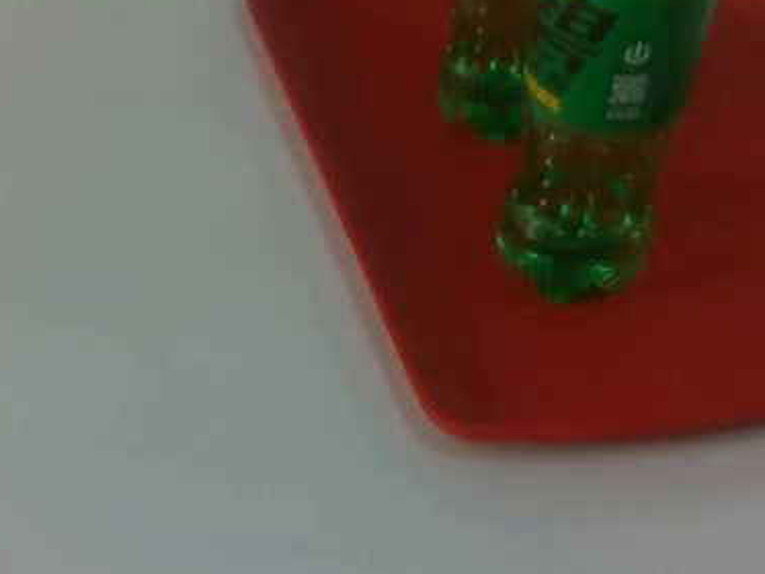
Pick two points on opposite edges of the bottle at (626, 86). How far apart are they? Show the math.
True span: about 5.7 cm
Edge pixels: (526, 70), (686, 96)
Span in the image = sqrt((686 - 526)^2 + (96 - 70)^2) = 162 px
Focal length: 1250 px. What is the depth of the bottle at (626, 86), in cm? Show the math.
Depth = focal length * true span / span in the image = 1250 * 5.7 / 162 = 44.0 cm
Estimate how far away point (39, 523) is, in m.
0.48
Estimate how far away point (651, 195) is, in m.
0.51
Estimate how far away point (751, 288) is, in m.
0.53
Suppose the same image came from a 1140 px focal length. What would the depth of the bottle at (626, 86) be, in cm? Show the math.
Depth = focal length * true span / span in the image = 1140 * 5.7 / 162 = 40.1 cm
